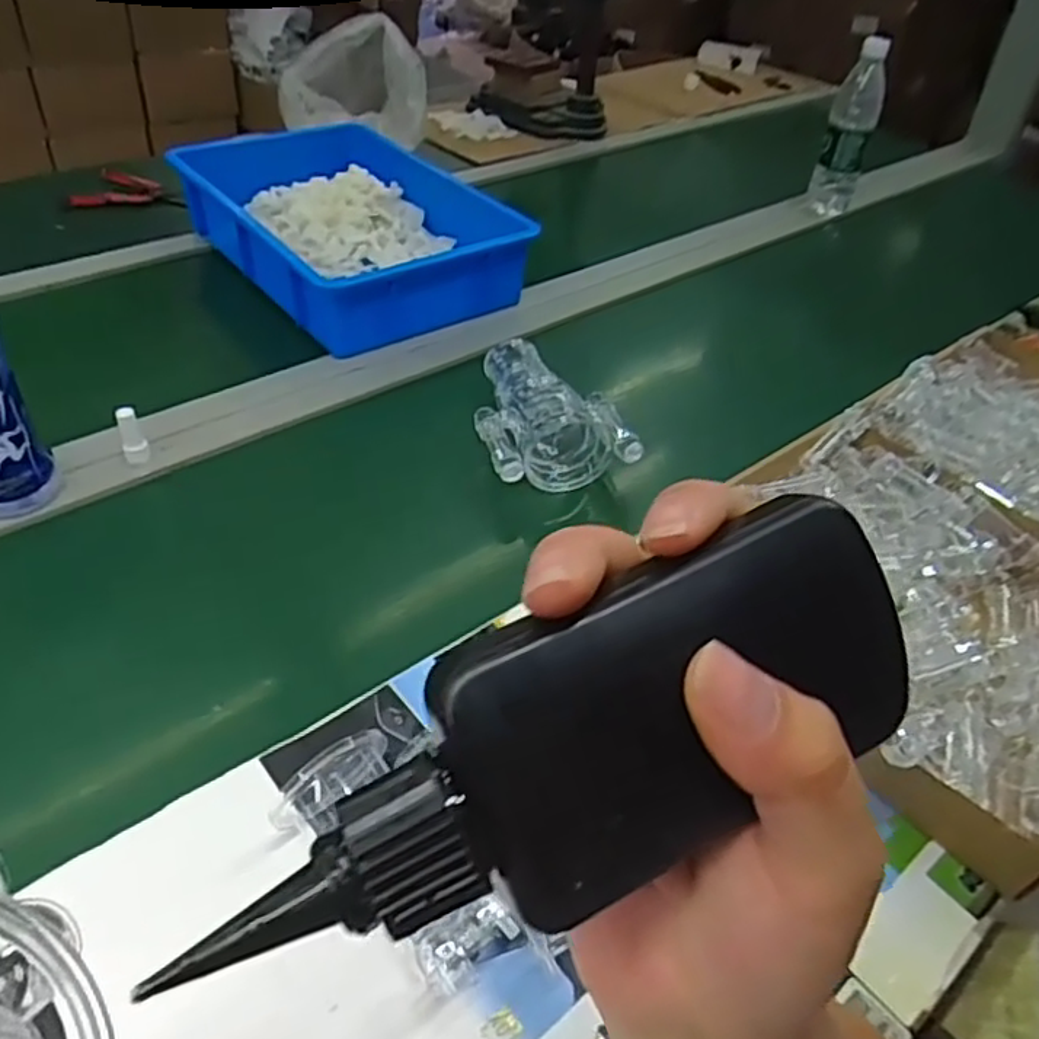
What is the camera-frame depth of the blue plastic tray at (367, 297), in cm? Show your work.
Opposite edges: (175, 148), (479, 317)
Actual size across the view ~ 42.2 cm
Size in pixels = sqrt((479 - 175)**2 + (317 - 148)**2) = 348 px
Focal length ~ 820 px
Distance from the camera = focal length * actual size / size in pixels = 820 * 42.2 / 348 = 99.4 cm
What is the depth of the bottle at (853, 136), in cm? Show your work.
Opposite edges: (880, 36), (820, 216)
Actual size across the view ~ 28.3 cm
Size in pixels = sqrt((880 - 820)**2 + (216 - 36)**2) = 190 px
Distance from the camera = focal length * actual size / size in pixels = 820 * 28.3 / 190 = 122.1 cm
